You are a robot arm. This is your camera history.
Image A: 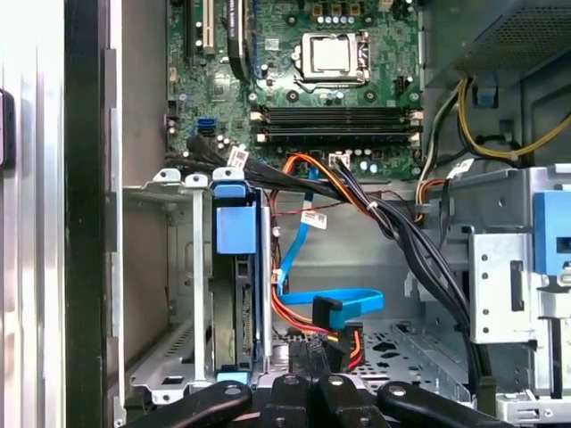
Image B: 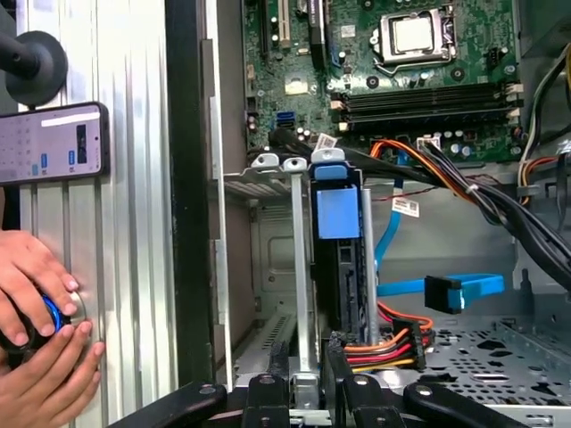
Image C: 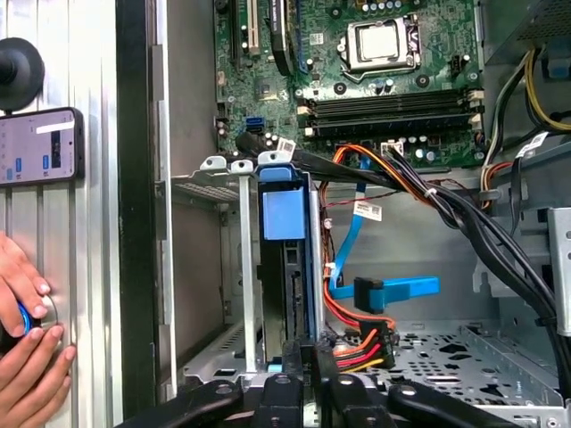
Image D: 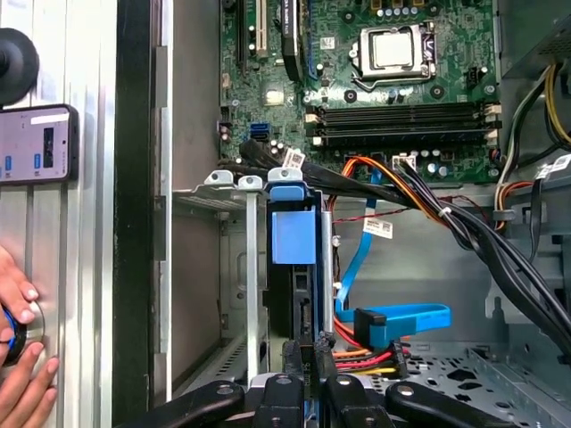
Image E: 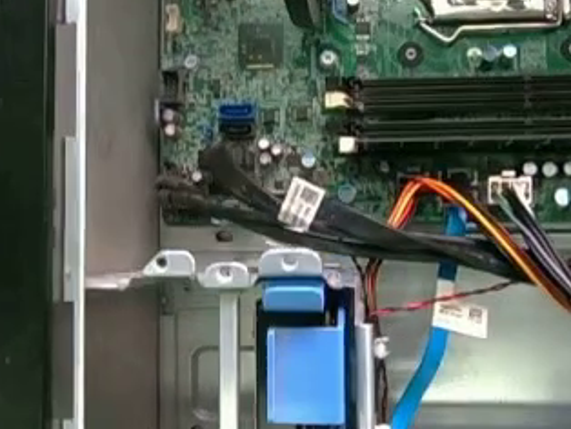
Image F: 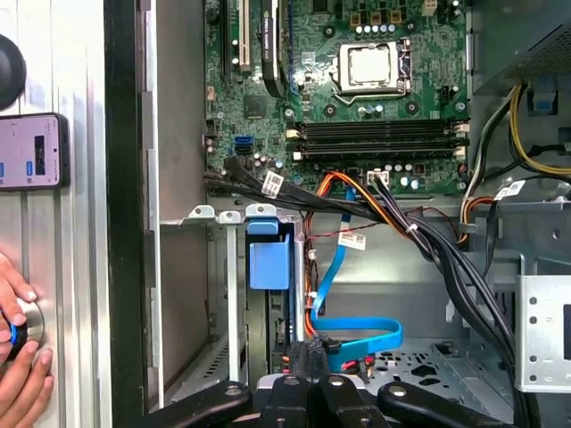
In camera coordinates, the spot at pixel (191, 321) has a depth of 30cm.
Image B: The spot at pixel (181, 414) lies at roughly 9cm from the camera.
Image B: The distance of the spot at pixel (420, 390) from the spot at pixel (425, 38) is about 31cm.
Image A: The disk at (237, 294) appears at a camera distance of 20cm.
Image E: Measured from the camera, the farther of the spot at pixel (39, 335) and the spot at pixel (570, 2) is the spot at pixel (570, 2).
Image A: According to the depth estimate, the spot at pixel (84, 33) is 18cm from the camera.
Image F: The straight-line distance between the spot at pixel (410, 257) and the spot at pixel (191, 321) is 21cm.
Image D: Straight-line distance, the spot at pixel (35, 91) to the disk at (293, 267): 37cm.
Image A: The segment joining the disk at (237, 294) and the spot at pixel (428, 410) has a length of 12cm.
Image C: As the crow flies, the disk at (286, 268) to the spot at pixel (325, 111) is 18cm.
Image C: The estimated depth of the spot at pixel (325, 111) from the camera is 32cm.
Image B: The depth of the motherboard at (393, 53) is 32cm.
